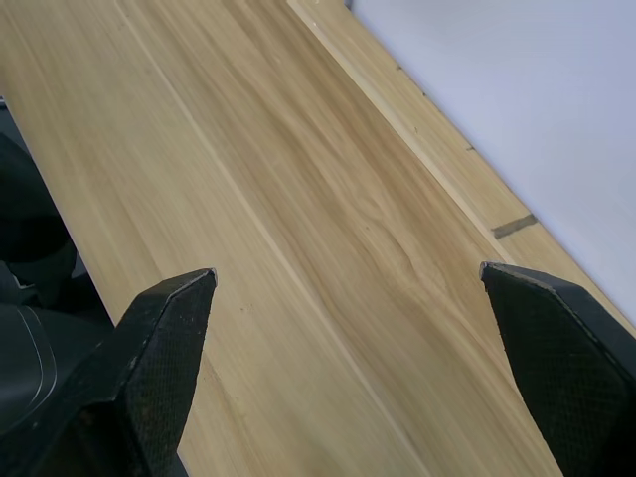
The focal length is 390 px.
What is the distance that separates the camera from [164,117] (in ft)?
0.890

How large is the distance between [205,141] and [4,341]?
0.654 ft

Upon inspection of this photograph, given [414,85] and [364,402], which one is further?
[414,85]

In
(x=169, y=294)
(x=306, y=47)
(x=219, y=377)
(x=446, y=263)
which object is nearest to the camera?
(x=169, y=294)

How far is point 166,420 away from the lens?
7.0 centimetres

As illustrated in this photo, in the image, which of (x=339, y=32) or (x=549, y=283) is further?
(x=339, y=32)

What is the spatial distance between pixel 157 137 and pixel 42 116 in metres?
0.077

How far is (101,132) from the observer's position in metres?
0.258

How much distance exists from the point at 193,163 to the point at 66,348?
186 millimetres

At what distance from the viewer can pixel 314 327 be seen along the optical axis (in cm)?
22.7

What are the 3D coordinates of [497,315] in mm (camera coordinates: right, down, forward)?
(45, 19, 97)

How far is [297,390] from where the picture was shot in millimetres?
211

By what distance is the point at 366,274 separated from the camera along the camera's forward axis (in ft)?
0.815

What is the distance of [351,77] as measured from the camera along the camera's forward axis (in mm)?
325

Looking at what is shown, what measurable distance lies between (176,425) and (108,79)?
281 mm

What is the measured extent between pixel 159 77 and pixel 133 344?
276 millimetres

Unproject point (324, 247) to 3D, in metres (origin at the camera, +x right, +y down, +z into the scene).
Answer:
(0.003, 0.006, 0.251)

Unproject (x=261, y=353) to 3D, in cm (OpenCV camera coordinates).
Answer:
(-3.2, 6.4, 21.5)

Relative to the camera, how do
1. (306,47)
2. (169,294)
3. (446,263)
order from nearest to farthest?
(169,294) < (446,263) < (306,47)

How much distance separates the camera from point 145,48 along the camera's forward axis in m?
0.294

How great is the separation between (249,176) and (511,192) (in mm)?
207

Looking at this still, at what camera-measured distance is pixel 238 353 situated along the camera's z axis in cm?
21.2

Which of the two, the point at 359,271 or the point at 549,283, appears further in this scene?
the point at 359,271
